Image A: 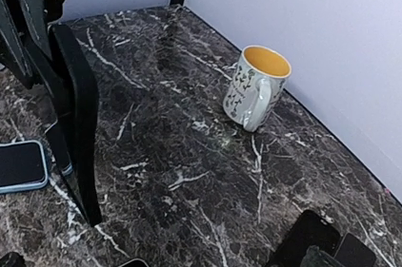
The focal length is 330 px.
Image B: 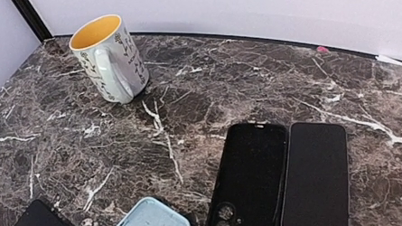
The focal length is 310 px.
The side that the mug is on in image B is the left.
